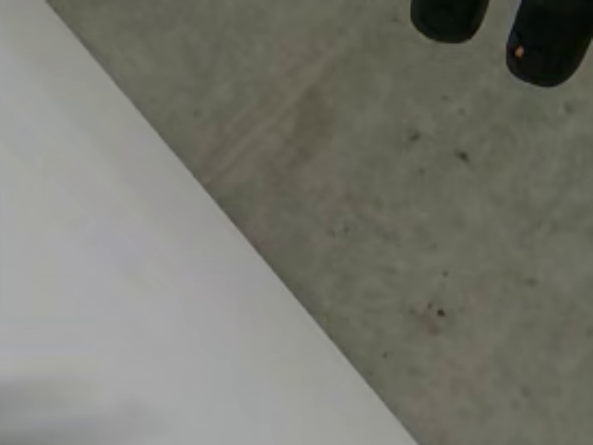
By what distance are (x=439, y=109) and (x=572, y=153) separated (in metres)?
0.100

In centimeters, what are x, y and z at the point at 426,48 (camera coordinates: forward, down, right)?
(67.7, -13.1, 9.7)

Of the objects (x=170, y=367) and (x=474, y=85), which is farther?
(x=474, y=85)

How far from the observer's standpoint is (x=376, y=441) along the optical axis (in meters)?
0.567

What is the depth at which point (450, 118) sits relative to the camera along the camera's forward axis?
2.188 feet

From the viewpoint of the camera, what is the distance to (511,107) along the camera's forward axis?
65.4 centimetres

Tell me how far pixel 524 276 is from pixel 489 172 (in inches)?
3.15

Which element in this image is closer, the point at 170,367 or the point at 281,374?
the point at 170,367

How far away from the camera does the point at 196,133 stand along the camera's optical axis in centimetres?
73.5

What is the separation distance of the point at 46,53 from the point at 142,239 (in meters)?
0.234

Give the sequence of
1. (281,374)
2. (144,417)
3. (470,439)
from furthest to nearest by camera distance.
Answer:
(470,439) > (281,374) > (144,417)

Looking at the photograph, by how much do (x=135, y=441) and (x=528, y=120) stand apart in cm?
42.9

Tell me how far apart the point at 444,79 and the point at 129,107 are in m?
0.262

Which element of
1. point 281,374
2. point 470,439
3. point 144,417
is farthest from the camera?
point 470,439

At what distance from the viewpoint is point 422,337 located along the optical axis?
65.9cm

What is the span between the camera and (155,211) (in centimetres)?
55.3

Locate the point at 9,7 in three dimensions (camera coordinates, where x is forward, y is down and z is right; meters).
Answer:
(0.662, -0.170, -0.226)

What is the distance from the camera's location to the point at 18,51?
0.585 meters

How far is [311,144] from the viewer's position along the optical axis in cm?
70.1

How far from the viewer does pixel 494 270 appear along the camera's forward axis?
647 millimetres

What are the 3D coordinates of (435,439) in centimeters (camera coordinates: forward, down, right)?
(64.8, 16.3, 10.2)

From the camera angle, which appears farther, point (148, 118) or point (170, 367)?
point (148, 118)

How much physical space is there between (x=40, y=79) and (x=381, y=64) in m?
0.265
